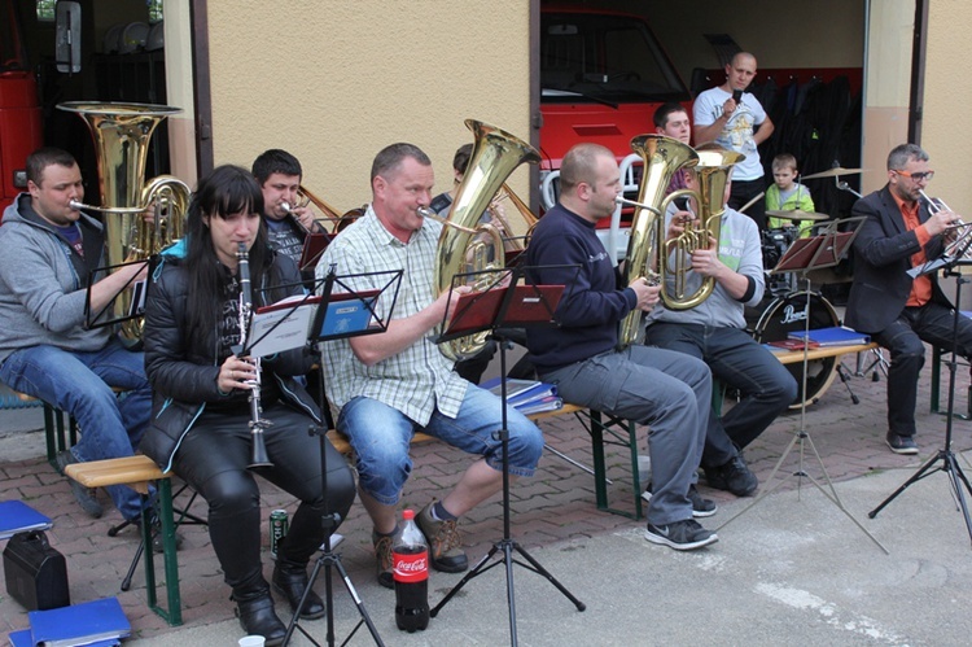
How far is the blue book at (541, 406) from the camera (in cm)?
477.3
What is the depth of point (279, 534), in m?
4.355
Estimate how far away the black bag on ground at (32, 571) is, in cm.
395.3
